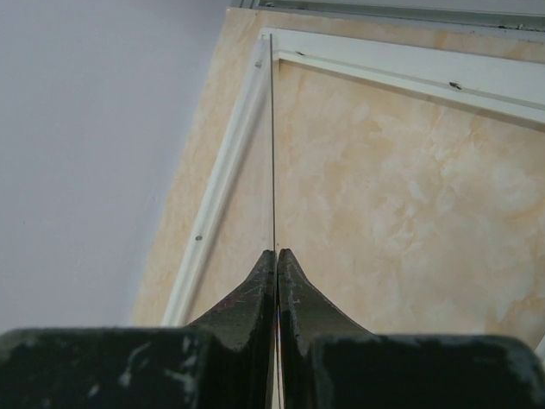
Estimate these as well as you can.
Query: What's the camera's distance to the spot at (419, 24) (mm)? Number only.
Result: 252
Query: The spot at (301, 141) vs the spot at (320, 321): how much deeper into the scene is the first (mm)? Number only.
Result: 254
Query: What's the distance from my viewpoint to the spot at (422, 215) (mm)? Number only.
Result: 230
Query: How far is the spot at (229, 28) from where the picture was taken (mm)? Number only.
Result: 473
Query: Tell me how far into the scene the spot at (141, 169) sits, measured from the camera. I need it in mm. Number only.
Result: 549
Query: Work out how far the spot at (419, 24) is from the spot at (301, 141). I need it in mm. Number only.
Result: 130
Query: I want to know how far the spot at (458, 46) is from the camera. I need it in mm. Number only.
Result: 227
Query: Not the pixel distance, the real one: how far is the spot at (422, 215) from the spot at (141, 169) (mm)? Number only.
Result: 431
